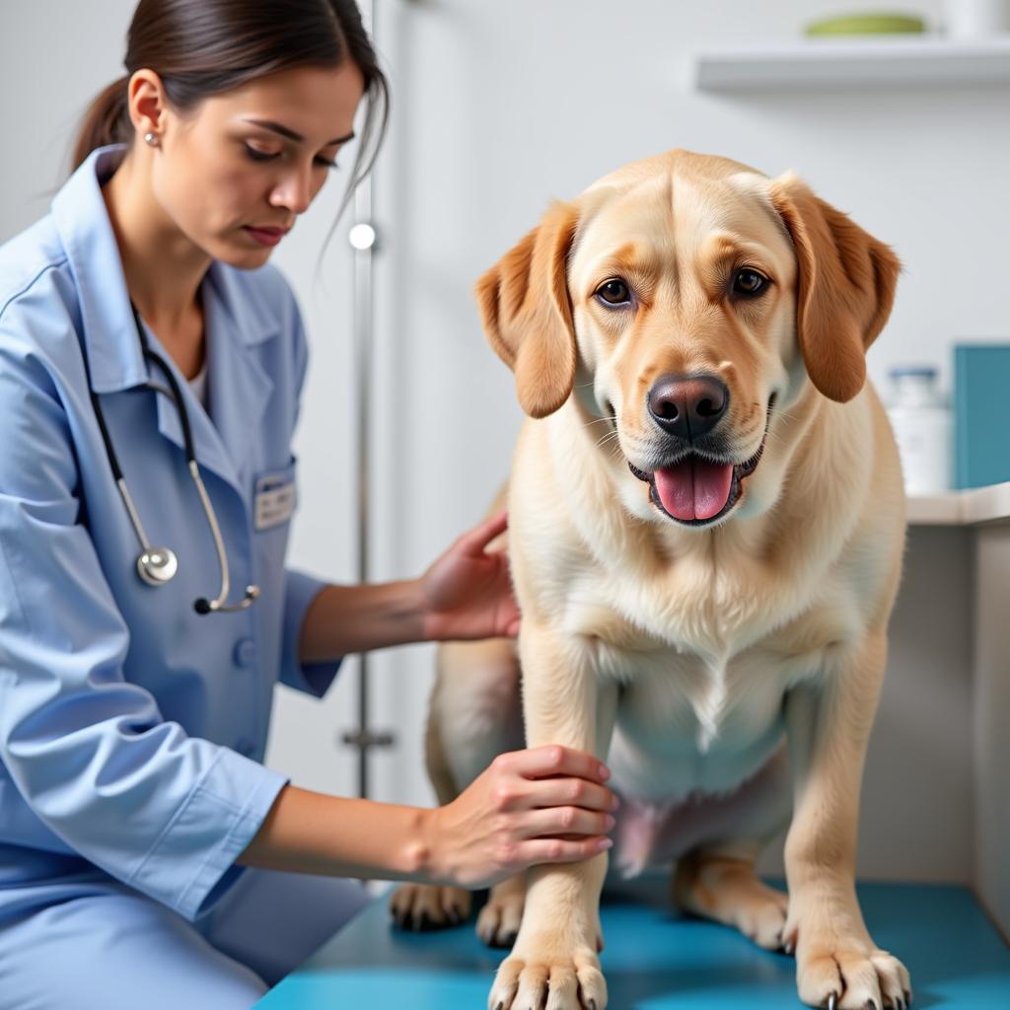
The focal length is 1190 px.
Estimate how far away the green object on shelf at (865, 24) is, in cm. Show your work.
Edges: (806, 25), (926, 24)
True size ≈ 18.5 cm
Size in pixels = √((926 - 806)² + (25 - 24)²) = 120 px
Distance = focal length × true size / size in pixels = 1190 × 18.5 / 120 = 183.5 cm
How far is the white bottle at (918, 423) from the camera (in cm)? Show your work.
Edges: (908, 366), (938, 494)
True size ≈ 18.7 cm
Size in pixels = √((938 - 908)² + (494 - 366)²) = 131 px
Distance = focal length × true size / size in pixels = 1190 × 18.7 / 131 = 169.9 cm
